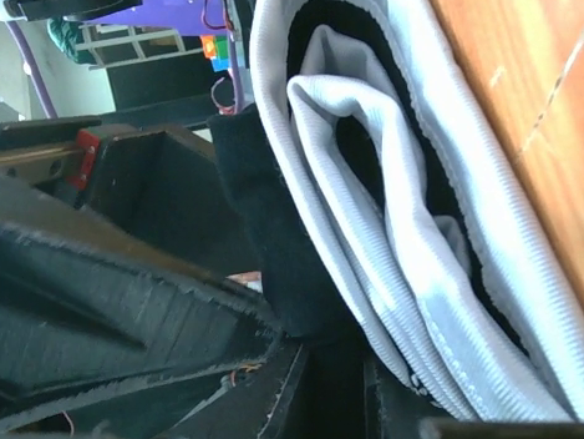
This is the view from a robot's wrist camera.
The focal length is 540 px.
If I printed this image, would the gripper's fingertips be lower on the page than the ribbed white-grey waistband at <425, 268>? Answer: yes
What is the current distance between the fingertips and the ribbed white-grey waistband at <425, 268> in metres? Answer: 0.073 m
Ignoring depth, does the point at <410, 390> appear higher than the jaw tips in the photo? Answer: no
